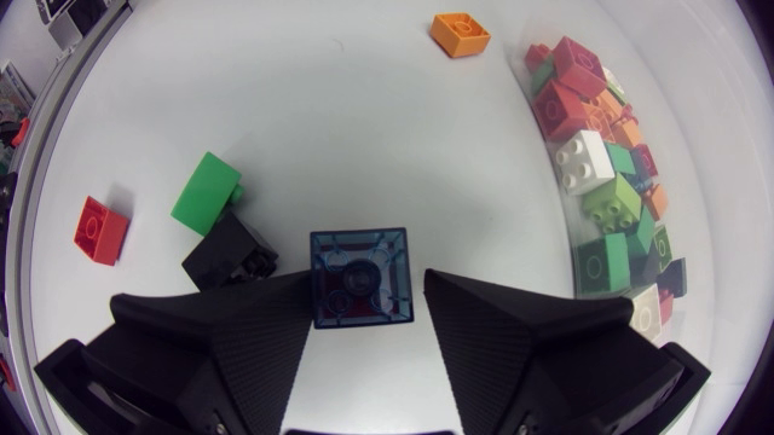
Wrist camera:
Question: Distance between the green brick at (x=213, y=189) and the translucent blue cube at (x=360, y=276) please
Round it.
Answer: around 7 cm

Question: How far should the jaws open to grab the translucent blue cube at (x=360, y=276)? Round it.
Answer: around 3 cm

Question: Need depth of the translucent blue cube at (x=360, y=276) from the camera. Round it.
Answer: around 9 cm

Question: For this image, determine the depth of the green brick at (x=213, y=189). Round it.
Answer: around 10 cm

